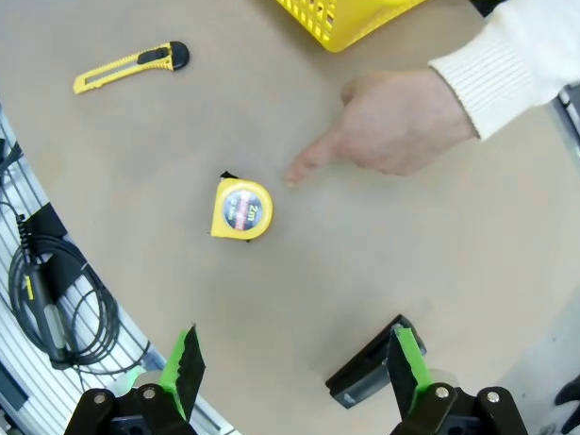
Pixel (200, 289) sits 350 mm from the camera.
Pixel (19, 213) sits 467 mm from the camera.
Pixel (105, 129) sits 338 mm from the camera.
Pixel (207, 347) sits 353 mm from the camera.
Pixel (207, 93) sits 344 mm from the camera.
